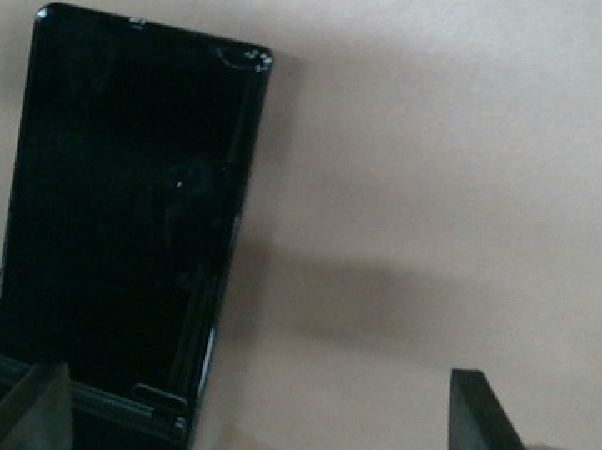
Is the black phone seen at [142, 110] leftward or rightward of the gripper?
left
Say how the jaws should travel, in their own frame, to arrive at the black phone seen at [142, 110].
3.7 cm left, 6.7 cm up, 3.1 cm forward
